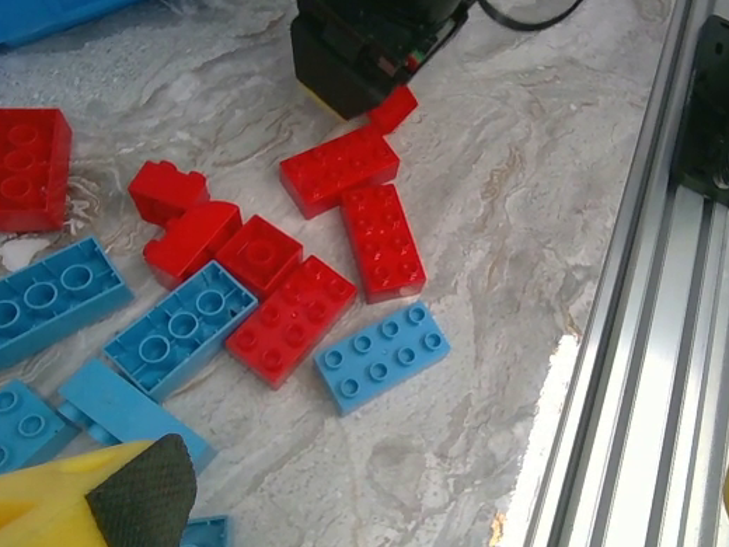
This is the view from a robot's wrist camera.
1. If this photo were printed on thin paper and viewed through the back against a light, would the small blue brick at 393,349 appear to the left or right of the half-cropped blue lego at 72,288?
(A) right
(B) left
B
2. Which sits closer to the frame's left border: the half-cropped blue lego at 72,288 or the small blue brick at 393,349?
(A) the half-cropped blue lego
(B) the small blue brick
A
